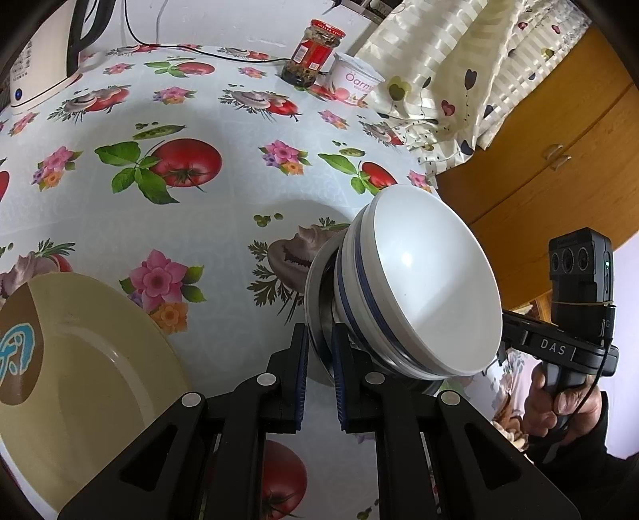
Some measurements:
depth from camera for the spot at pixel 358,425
6.4 cm

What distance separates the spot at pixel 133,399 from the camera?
9.2 cm

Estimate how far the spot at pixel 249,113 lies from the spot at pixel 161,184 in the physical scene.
16.0 cm

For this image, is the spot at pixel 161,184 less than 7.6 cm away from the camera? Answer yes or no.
no

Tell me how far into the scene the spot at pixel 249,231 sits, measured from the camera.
18.0 cm

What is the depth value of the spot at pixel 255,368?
14.0 cm

